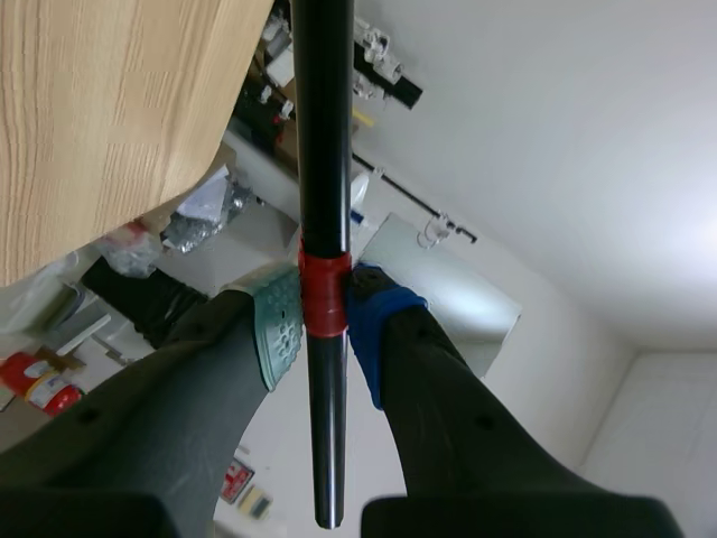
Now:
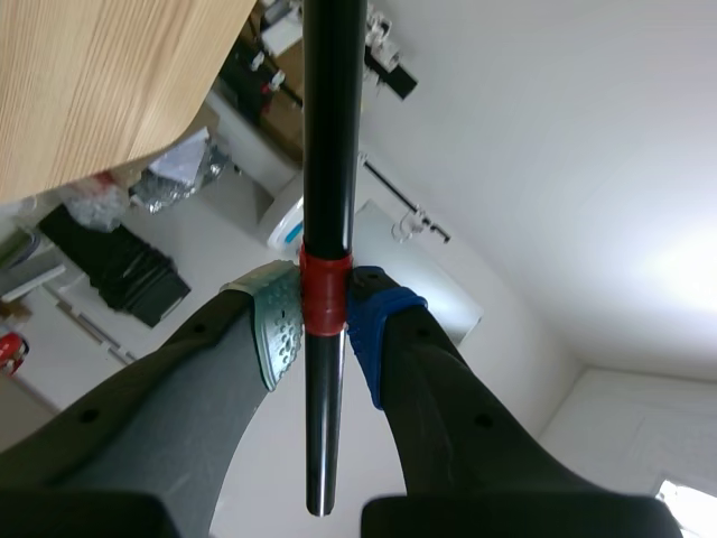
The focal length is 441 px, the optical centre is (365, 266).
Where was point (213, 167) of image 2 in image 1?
[236, 202]
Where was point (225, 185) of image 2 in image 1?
[250, 218]
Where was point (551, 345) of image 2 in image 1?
[598, 333]
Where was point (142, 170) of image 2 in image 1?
[171, 215]
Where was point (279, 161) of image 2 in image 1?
[298, 187]
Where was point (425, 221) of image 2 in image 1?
[449, 224]
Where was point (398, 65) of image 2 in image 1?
[402, 76]
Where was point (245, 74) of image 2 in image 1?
[256, 108]
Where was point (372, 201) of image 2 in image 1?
[394, 213]
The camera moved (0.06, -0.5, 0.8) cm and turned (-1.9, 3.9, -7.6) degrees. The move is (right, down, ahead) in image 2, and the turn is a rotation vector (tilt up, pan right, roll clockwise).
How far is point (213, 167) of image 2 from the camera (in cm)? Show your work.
Match in image 1: (236, 202)
Lens distortion: small
With the camera's turn undone = (236, 202) rotated by (1.9, -3.9, 7.6) degrees = (213, 166)
Disparity in y = 166 - 167 = -1 px, too small to triangulate
Depth by eye: about 205.2 cm
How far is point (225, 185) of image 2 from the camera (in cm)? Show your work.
Match in image 1: (250, 218)
Lens distortion: small
With the camera's turn undone = (250, 218) rotated by (1.9, -3.9, 7.6) degrees = (225, 185)
Disparity in x = 225 - 225 = 0 px, too small to triangulate
Depth by eye: about 238.5 cm
